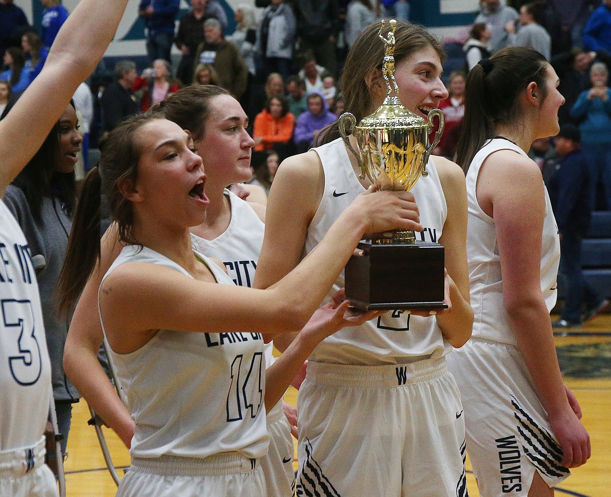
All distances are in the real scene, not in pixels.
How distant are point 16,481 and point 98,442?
381cm

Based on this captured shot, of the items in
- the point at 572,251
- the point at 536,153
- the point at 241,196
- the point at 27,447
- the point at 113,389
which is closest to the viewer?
the point at 27,447

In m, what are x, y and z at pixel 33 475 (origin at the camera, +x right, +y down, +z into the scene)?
(-0.52, 0.44, 1.63)

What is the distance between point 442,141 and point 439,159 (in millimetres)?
7255

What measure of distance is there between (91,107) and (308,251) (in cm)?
942

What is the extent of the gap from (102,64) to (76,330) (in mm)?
12500

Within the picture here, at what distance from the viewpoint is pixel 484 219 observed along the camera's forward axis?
8.10ft

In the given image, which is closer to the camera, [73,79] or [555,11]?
[73,79]

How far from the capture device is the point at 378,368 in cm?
199

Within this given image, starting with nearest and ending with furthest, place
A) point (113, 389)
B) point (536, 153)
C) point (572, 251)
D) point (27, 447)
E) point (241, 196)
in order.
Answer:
1. point (27, 447)
2. point (113, 389)
3. point (241, 196)
4. point (572, 251)
5. point (536, 153)

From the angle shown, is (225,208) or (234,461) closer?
(234,461)

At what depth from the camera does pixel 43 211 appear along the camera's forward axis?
3.02m

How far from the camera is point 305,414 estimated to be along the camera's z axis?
2064mm

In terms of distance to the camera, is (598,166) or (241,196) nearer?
(241,196)

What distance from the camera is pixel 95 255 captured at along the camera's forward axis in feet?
6.84

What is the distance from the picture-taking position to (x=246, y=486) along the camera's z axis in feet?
5.81

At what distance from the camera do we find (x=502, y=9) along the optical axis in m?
11.2

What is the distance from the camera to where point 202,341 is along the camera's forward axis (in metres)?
1.73

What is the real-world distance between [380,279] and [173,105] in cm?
97

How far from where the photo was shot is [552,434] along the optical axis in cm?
242

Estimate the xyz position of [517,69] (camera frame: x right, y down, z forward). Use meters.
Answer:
(0.64, -0.54, 2.57)

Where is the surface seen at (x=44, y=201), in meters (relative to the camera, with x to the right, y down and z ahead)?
(-0.93, -0.17, 3.03)

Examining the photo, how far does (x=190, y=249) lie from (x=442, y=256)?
0.56m
